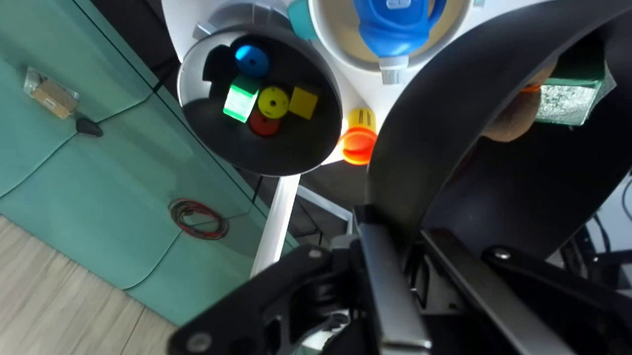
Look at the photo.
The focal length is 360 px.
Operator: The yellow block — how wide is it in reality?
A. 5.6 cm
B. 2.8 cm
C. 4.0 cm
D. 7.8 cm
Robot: B
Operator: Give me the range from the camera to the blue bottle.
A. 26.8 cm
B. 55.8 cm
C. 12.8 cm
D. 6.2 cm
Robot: A
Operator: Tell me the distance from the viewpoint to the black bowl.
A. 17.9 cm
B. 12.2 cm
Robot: B
